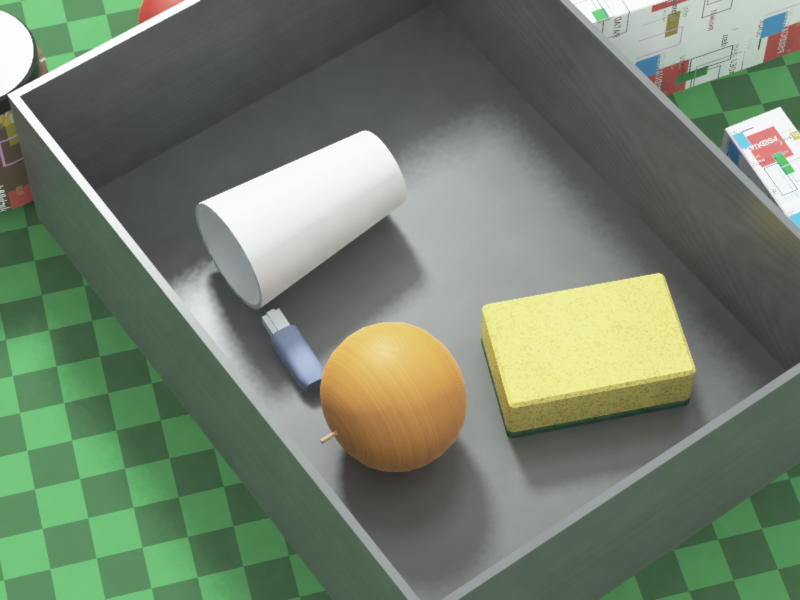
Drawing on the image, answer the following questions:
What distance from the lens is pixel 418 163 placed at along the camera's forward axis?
1350 millimetres

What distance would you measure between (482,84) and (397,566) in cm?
34.3

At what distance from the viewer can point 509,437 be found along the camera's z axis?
1.24 m

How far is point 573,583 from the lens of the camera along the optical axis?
3.758ft

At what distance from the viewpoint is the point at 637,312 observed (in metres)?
1.25

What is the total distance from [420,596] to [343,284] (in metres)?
0.21

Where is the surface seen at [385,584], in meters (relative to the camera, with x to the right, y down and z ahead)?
(-0.007, 0.141, 1.080)

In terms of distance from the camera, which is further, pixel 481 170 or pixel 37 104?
pixel 481 170

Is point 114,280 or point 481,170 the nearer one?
point 114,280

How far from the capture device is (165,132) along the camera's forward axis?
1.34 meters

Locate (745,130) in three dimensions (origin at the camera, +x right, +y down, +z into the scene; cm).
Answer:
(19.8, -9.7, 125.3)

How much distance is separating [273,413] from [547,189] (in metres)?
0.23

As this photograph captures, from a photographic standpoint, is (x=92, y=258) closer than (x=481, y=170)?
Yes

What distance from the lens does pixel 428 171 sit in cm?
134.7

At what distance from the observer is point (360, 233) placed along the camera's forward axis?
4.226 feet

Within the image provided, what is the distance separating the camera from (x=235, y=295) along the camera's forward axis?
1.30 meters

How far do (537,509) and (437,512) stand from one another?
5.6cm

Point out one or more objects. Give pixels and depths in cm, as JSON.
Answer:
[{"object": "cup", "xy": [299, 215], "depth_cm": 125.3}]
